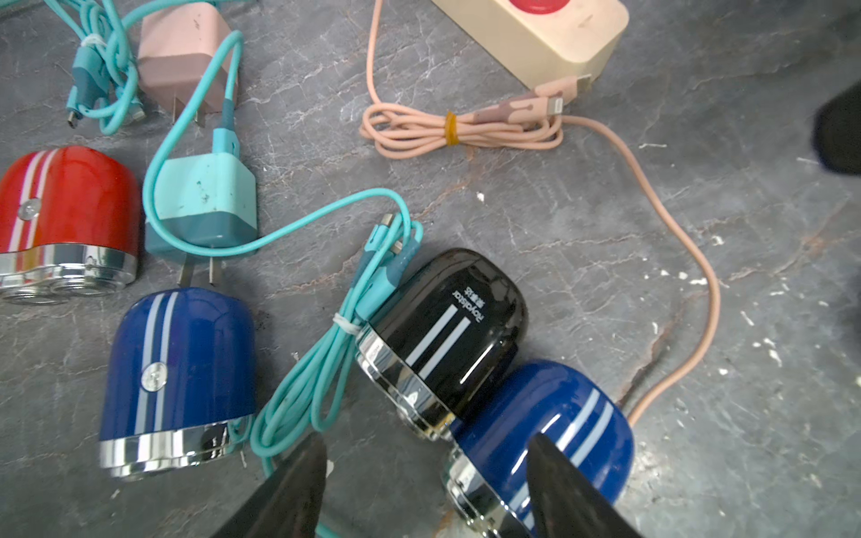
Q1. For alignment with the blue shaver near (177, 411), is a left correction of the hand required?
A1. Yep.

Q2. in gripper-cam coordinates, is the beige power strip near (551, 40) an up move or a down move?
A2. It has to go up to point at the beige power strip near (551, 40).

Q3. How far forward is the plug near (184, 32), measured from the fingertips along where the gripper points?
A3. Roughly 135 millimetres.

